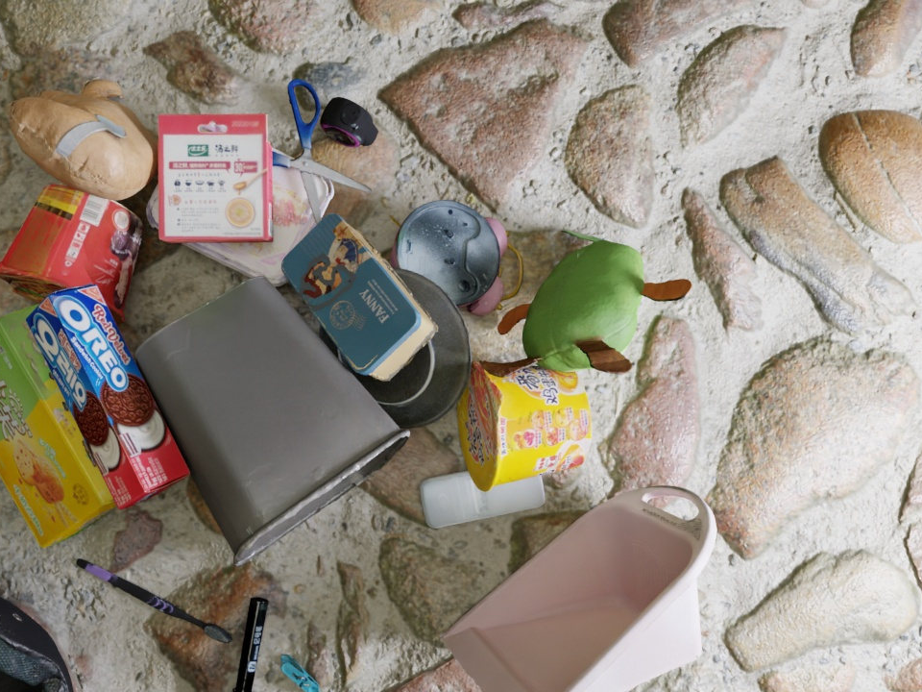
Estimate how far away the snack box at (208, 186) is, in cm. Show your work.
Opposite edges: (215, 114), (215, 242)
Physical size ≈ 13.2 cm
Size in the image = 242 − 114 = 128 px
Focal length ≈ 880 px
Distance from the camera = focal length × physical size / size in the image = 880 × 13.2 / 128 = 90.8 cm
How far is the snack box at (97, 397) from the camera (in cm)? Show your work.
Opposite edges: (57, 290), (156, 494)
Physical size ≈ 21.2 cm
Size in the image = √((156 − 57)² + (494 − 290)²) = 227 px
Distance from the camera = focal length × physical size / size in the image = 880 × 21.2 / 227 = 82.2 cm
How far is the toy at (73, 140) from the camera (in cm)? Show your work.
Opposite edges: (14, 139), (156, 140)
Physical size ≈ 14.6 cm
Size in the image = √((156 − 14)² + (140 − 139)²) = 142 px
Distance from the camera = focal length × physical size / size in the image = 880 × 14.6 / 142 = 90.5 cm
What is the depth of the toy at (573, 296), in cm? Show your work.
Opposite edges: (604, 240), (500, 376)
Physical size ≈ 17.9 cm
Size in the image = √((604 − 500)² + (376 − 240)²) = 171 px
Distance from the camera = focal length × physical size / size in the image = 880 × 17.9 / 171 = 92.1 cm
